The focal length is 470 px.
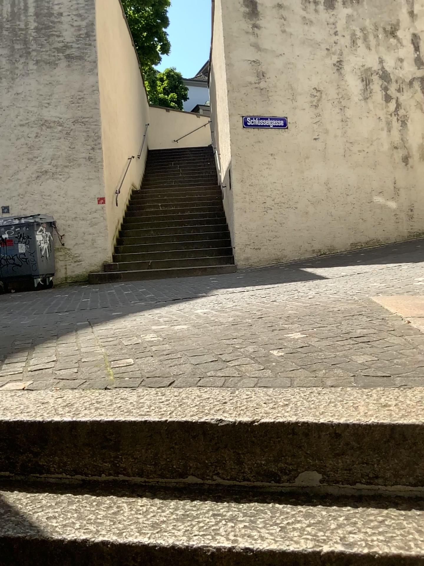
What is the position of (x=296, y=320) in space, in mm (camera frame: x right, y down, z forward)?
(476, 224, 2699)

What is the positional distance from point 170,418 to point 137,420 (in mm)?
95

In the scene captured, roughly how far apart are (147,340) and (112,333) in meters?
0.32

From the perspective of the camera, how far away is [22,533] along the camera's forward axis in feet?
3.76

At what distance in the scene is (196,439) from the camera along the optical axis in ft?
4.27

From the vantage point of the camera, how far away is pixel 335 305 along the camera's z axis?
3.21 metres

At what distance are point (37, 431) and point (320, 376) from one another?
0.93m

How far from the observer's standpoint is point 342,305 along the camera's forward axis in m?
3.19

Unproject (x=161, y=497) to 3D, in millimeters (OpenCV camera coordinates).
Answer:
(-138, 578, 1263)

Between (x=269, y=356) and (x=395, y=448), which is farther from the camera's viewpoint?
(x=269, y=356)

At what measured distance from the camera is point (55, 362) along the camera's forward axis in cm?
204

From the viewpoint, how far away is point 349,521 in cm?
109

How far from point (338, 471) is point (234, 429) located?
0.29 meters

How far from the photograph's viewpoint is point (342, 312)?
2.92 metres

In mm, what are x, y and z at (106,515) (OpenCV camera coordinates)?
(-268, 586, 1183)

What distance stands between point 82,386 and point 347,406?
2.99ft

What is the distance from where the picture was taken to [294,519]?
111 cm

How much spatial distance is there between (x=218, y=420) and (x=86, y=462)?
0.42 meters

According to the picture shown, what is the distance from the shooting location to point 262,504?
46.8 inches
